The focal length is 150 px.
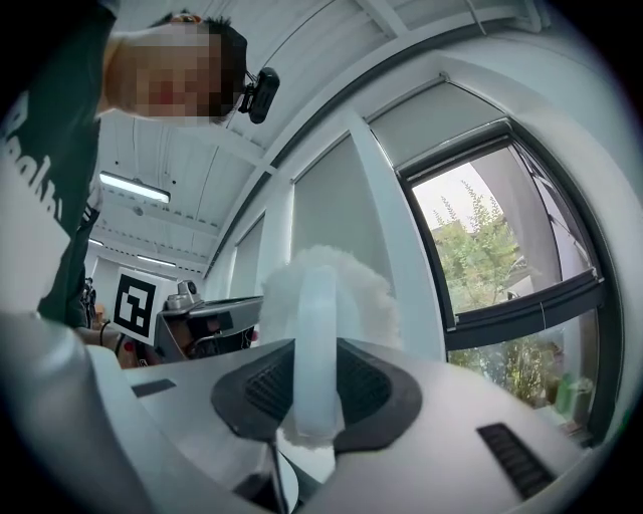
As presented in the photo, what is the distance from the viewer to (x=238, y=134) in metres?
1.119

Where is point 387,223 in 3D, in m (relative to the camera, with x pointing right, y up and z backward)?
(0.191, 0.110, -0.416)

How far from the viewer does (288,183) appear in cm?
136.1

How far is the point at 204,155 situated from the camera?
1215 mm

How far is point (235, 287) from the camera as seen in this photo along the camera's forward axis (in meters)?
1.973

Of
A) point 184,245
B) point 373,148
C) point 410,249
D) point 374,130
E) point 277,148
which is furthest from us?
point 184,245

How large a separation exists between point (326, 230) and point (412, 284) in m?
0.651

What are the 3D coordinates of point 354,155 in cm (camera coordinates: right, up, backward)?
(21.5, 70.4, -87.8)

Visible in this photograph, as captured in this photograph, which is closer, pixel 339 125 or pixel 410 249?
pixel 410 249

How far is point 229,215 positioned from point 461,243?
245.0 cm

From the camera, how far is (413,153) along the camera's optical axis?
0.593m

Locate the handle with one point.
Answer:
[314,330]

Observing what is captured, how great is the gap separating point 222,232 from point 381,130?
8.418 feet

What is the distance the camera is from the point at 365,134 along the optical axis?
578mm

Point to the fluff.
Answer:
(348,286)

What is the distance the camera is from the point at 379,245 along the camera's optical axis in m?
0.621

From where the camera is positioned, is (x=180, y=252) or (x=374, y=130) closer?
(x=374, y=130)

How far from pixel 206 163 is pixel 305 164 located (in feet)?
3.919

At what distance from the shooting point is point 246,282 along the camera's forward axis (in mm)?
1716
